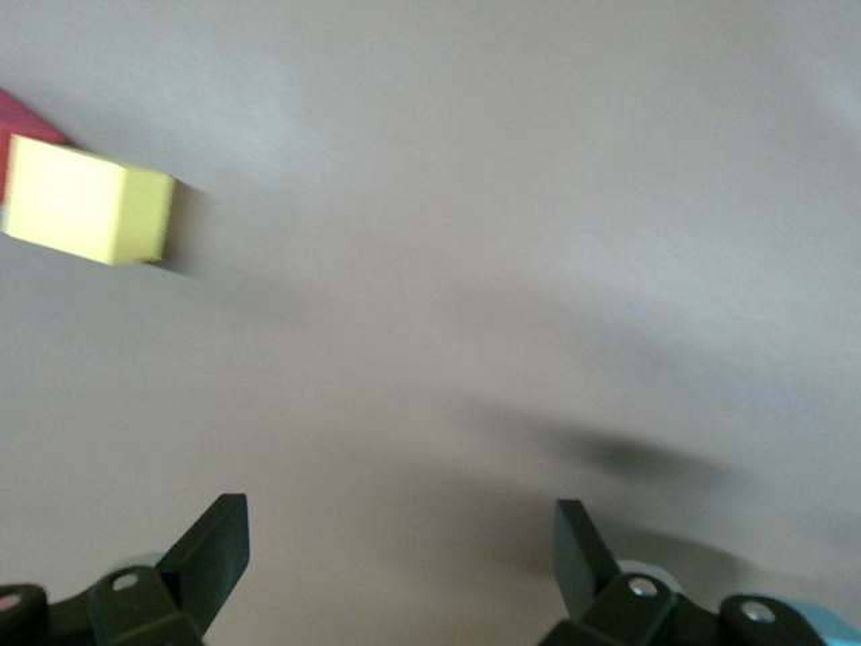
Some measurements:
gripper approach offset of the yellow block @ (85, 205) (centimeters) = 15.7
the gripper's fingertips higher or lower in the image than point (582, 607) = higher
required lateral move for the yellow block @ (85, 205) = left
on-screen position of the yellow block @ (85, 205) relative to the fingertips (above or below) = above
